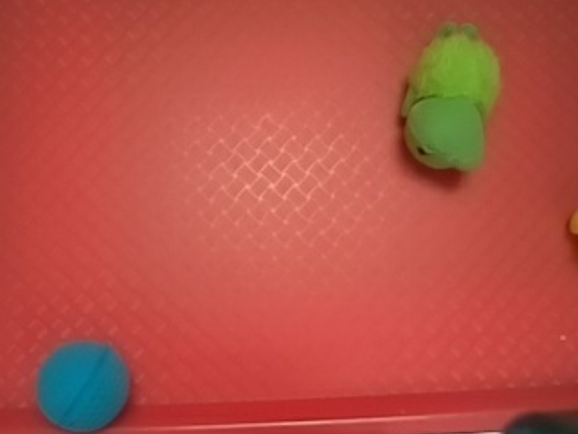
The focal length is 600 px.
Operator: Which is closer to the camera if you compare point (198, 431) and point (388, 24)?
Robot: point (198, 431)
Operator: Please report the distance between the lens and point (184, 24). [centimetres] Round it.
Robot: about 33 centimeters
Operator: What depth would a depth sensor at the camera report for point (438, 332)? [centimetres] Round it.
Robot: about 30 centimeters
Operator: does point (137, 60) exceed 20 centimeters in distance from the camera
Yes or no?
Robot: yes
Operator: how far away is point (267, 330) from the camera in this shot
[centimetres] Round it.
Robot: about 30 centimeters
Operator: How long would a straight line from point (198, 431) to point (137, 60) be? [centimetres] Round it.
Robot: about 20 centimeters
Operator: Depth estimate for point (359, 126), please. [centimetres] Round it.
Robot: about 32 centimeters
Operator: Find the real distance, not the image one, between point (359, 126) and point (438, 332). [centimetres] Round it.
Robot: about 11 centimeters
